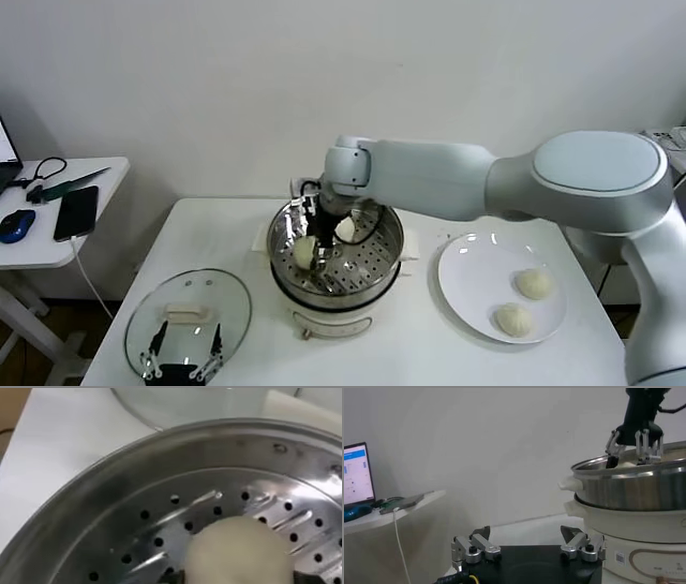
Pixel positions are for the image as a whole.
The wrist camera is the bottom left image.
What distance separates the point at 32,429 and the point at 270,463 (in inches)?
12.25

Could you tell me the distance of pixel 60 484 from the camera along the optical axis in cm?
41.1

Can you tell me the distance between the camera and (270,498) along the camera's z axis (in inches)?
9.85

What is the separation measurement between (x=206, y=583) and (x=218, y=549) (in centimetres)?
2.5

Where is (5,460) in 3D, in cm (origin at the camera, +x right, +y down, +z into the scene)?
(-19.0, -2.9, 42.1)

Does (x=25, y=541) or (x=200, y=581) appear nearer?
(x=25, y=541)

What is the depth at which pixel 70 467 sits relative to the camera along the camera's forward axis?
1.365 feet

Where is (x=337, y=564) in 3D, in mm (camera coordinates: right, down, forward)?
(129, 61, 237)

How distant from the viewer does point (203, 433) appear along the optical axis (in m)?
0.19

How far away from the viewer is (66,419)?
431 millimetres

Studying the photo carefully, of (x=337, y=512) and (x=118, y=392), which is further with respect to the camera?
(x=118, y=392)

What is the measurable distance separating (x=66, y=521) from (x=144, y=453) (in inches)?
2.27

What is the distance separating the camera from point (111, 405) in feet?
1.42

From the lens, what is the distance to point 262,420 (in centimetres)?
19.3

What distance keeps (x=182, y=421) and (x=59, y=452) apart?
0.15 meters

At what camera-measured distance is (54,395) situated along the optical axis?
0.44 meters

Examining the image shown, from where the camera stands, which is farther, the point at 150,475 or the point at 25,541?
the point at 150,475
